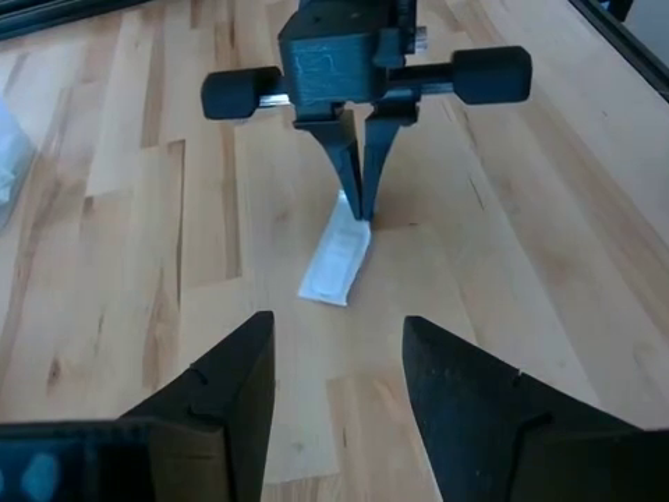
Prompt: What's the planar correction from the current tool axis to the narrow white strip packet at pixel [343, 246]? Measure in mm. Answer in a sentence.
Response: Aligning the claw with the narrow white strip packet at pixel [343, 246] in the tool frame takes 16 millimetres to the right and 41 millimetres down.

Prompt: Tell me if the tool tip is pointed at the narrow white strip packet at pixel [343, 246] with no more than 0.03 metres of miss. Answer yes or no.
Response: No

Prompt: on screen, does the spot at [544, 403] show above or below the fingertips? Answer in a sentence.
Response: In the 2D image, the spot at [544, 403] is below the fingertips.

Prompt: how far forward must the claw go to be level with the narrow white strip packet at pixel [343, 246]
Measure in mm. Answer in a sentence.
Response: The along-axis distance from the fingertips to the narrow white strip packet at pixel [343, 246] works out to 187 millimetres.

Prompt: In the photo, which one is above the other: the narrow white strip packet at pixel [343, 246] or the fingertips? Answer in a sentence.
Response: In the photo, the narrow white strip packet at pixel [343, 246] is above the fingertips.

